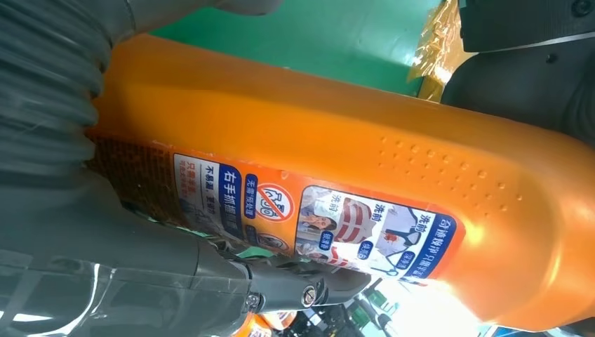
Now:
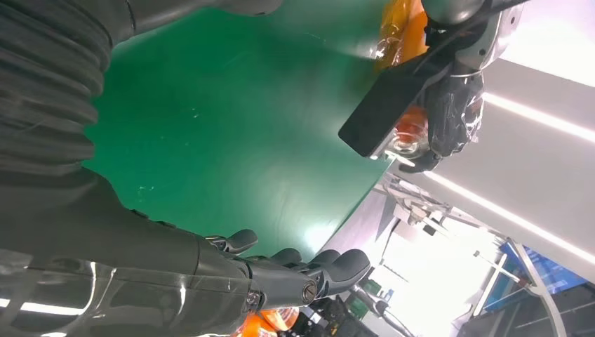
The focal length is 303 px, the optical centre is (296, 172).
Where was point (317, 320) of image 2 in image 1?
[316, 322]
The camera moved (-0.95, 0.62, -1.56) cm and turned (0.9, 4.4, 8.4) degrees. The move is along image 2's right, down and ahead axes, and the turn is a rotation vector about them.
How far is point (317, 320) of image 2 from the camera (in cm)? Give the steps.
Same point in image 1: (316, 322)
Lens distortion: small
Corrected for the turn = (316, 322) rotated by (-0.9, -4.4, -8.4) degrees = (315, 324)
Disparity in y = 324 - 320 = 4 px, too small to triangulate
Depth ≈ 113.7 cm
